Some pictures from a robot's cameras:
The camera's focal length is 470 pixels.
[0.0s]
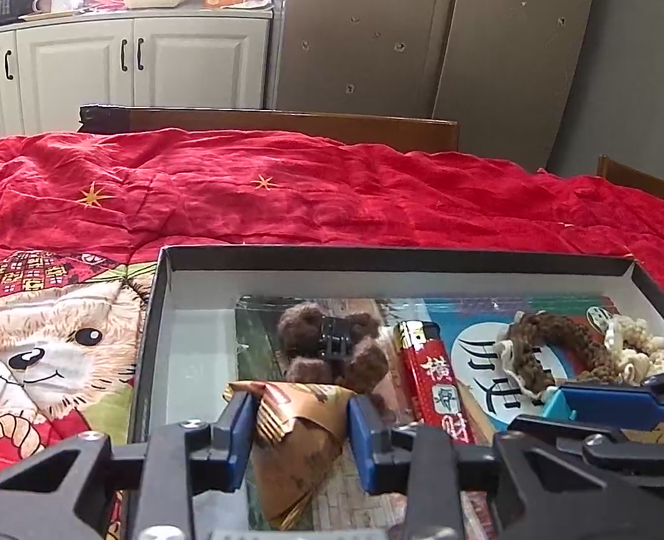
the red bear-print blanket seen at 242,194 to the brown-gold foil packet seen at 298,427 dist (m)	0.238
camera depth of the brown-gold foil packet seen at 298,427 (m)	0.132
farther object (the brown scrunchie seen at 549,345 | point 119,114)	point 119,114
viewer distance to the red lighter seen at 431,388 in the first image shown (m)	0.201
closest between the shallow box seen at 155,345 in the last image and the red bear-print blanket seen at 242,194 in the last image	shallow box
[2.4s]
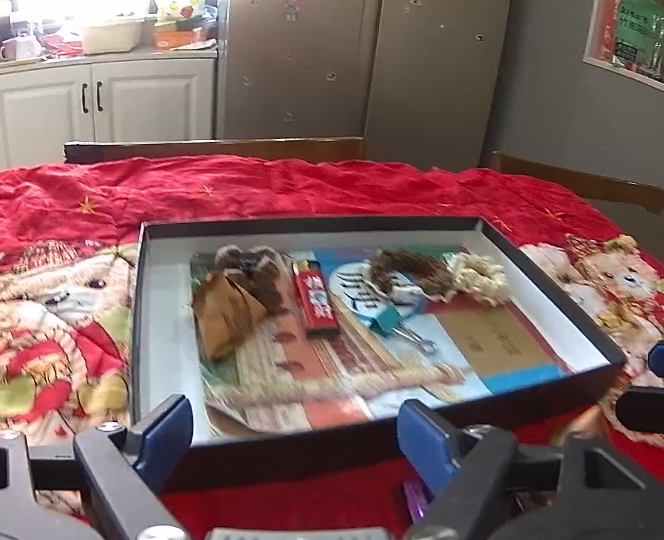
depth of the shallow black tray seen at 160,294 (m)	0.334
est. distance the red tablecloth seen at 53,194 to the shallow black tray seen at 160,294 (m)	0.244
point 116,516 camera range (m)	0.061
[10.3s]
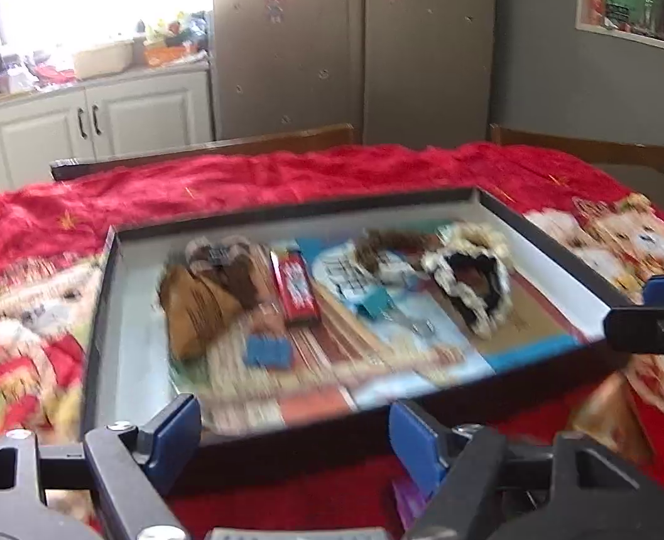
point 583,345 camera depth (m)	0.222
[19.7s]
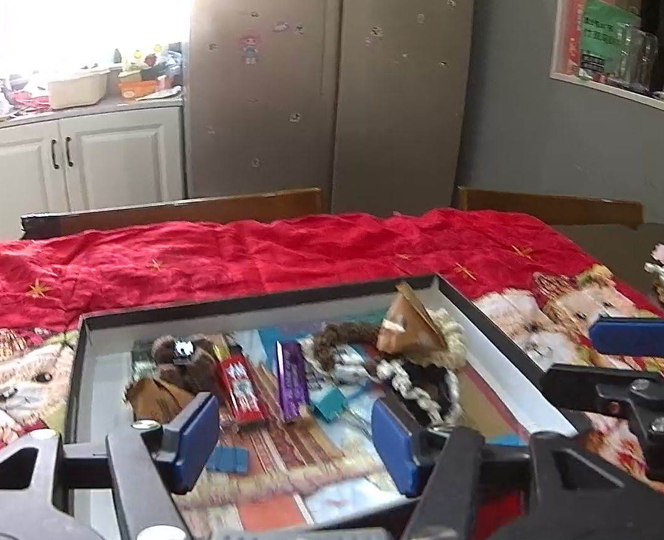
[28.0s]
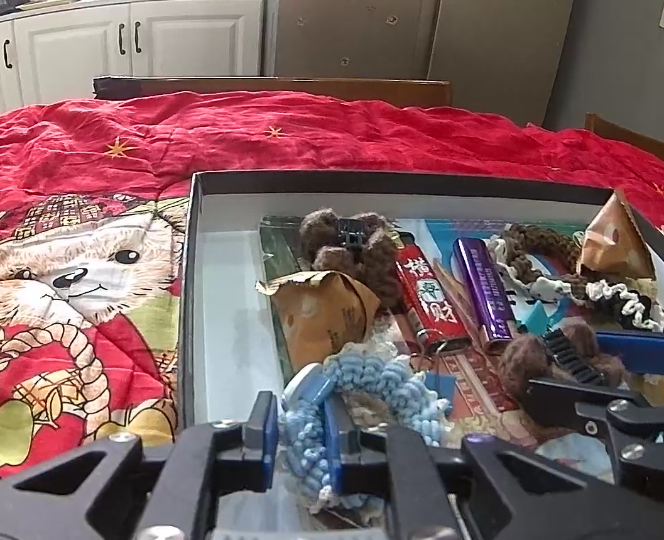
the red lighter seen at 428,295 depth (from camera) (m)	0.228
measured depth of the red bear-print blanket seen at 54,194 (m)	0.290
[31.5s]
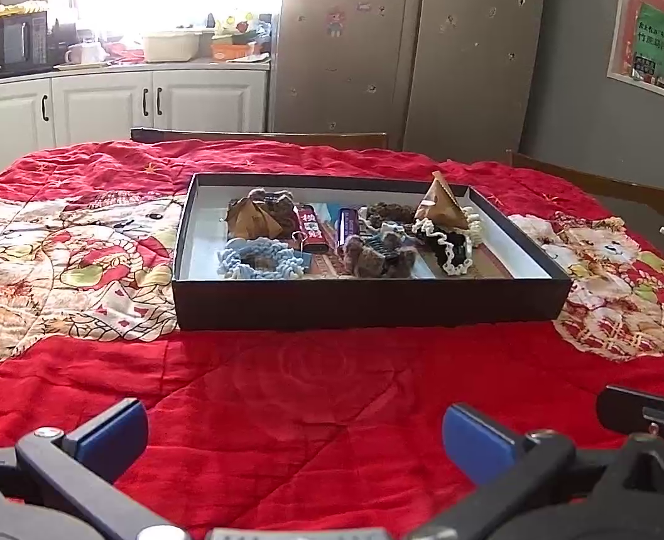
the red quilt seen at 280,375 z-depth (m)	0.287
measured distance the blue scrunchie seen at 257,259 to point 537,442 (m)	0.304
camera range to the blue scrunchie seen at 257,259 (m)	0.373
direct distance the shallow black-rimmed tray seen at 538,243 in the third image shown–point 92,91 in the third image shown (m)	1.635
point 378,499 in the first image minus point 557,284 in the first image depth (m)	-0.121
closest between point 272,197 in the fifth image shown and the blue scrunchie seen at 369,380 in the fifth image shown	blue scrunchie seen at 369,380 in the fifth image shown
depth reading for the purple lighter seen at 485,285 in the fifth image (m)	0.241
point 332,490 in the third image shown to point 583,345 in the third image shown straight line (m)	0.149
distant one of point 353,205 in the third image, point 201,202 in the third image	point 201,202 in the third image
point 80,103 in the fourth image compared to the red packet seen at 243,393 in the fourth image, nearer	red packet seen at 243,393 in the fourth image
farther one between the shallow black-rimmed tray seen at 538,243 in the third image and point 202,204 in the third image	point 202,204 in the third image
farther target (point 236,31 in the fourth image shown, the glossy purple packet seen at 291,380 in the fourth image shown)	point 236,31 in the fourth image shown
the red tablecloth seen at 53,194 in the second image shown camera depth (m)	0.455
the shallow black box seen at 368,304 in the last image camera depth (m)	0.330
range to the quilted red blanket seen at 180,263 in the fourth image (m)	0.487
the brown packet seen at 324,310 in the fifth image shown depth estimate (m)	0.180
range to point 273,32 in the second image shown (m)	1.229
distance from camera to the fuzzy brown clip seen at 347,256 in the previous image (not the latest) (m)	0.214
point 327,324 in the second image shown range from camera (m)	0.315
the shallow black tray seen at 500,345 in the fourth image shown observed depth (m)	0.358
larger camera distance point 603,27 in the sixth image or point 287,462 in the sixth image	point 603,27 in the sixth image
